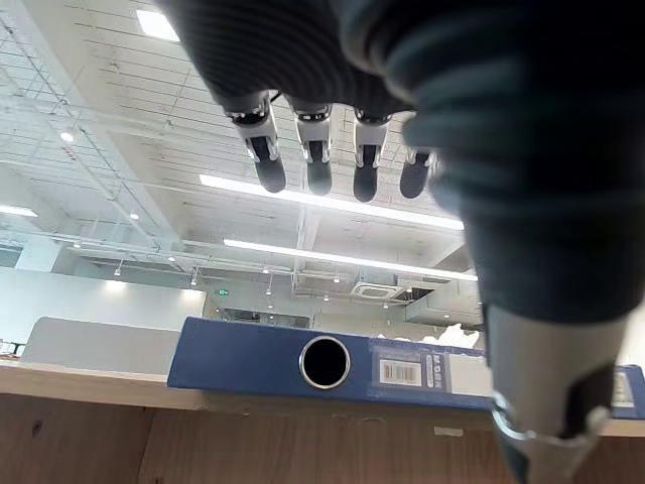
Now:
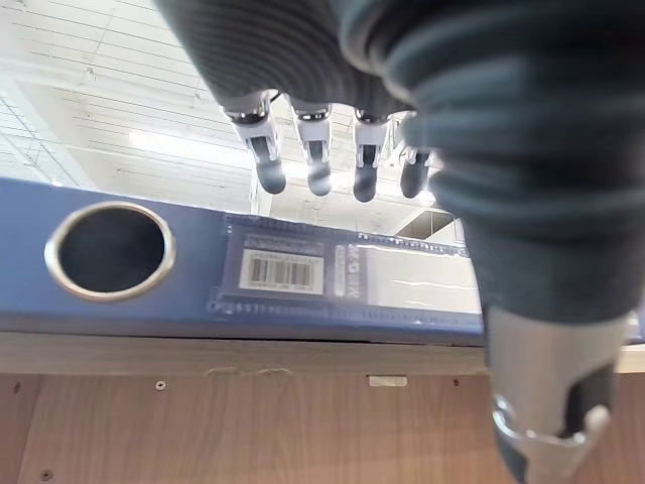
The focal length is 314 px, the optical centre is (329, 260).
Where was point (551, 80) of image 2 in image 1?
on the gripper
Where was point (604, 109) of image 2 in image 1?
on the gripper
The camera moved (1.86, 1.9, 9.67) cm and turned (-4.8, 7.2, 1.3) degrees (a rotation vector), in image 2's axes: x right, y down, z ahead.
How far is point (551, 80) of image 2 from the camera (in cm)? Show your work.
Same point in image 1: it moves with the camera, so can't triangulate
Depth ≈ 4.5 cm
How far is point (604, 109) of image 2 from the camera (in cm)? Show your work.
Same point in image 1: it moves with the camera, so can't triangulate
Depth ≈ 4.5 cm
